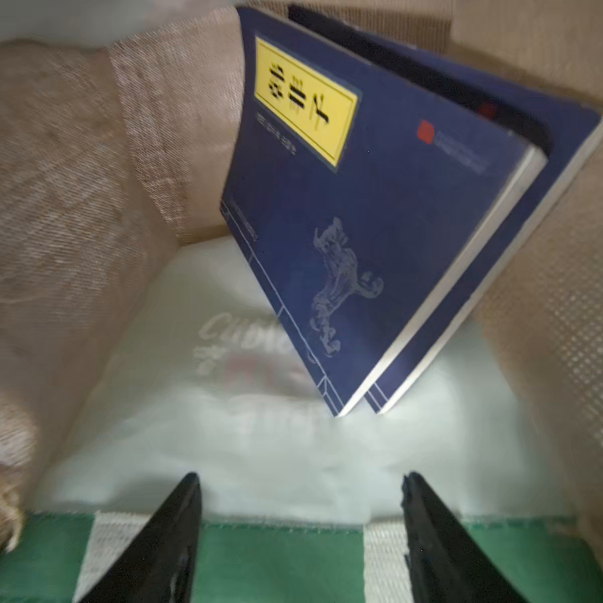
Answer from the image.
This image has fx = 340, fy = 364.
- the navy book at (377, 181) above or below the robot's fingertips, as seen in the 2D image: above
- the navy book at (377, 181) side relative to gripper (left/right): right
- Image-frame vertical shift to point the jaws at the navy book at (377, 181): up
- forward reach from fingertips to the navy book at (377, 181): 78 millimetres
